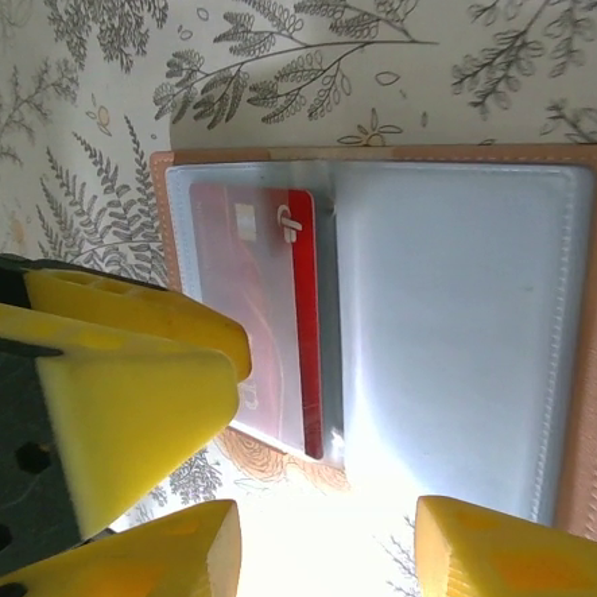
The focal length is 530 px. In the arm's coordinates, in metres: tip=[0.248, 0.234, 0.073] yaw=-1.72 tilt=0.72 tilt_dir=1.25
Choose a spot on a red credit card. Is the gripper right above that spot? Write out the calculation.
Red credit card: at (254, 232)
Where the gripper would land: (462, 414)
Error right in the picture ≈ -0.070 m
Error up in the picture ≈ 0.039 m
Picture right, in the arm's axes = (cos(yaw), sin(yaw)) = (cos(-1.72), sin(-1.72)) = (-0.149, -0.989)
Picture up, in the arm's axes = (-sin(yaw), cos(yaw)) = (0.989, -0.149)
Move = error right × picture right + error up × picture up = -0.070 × (-0.149, -0.989) + 0.039 × (0.989, -0.149) = (0.049, 0.063) m
New position = tip + move = (0.248, 0.234) + (0.049, 0.063) = (0.297, 0.297) m
Length of the move = √(0.049² + 0.063²) = 0.080 m
Lined up (within 0.02 m)? 0.080 ≥ 0.02, so no
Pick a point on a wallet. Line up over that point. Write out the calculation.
Wallet: at (496, 263)
Where the gripper would land: (462, 414)
Error right in the picture ≈ 0.005 m
Error up in the picture ≈ 0.039 m
Picture right, in the arm's axes = (cos(yaw), sin(yaw)) = (cos(-1.72), sin(-1.72)) = (-0.149, -0.989)
Picture up, in the arm's axes = (-sin(yaw), cos(yaw)) = (0.989, -0.149)
Move = error right × picture right + error up × picture up = 0.005 × (-0.149, -0.989) + 0.039 × (0.989, -0.149) = (0.038, -0.011) m
New position = tip + move = (0.248, 0.234) + (0.038, -0.011) = (0.286, 0.223) m
Length of the move = √(0.038² + (-0.011)²) = 0.040 m
Lined up to begin with (within 0.02 m)? 0.040 ≥ 0.02, so no
